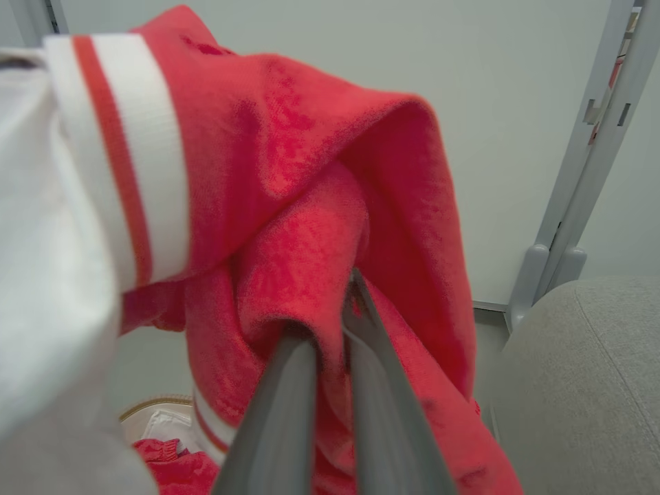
How far into the scene is the point at (551, 59), counting from the camera? A rough figure will do.
I'd say 20 inches.
Camera distance of the point at (611, 254)? A rough figure will do.
25 inches from the camera.
the camera and the point at (145, 412) more than 40 inches apart?
no
How far apart are the point at (479, 142) and the point at (570, 47) in real space, point to point? A rough figure will do.
The distance is about 7 inches.
Which one is closer to the lens, the point at (479, 142) or the point at (181, 407), in this image?
The point at (181, 407) is the nearer one.
Give me the depth of the point at (570, 47). A rough figure will do.
The camera is 20 inches from the point at (570, 47).
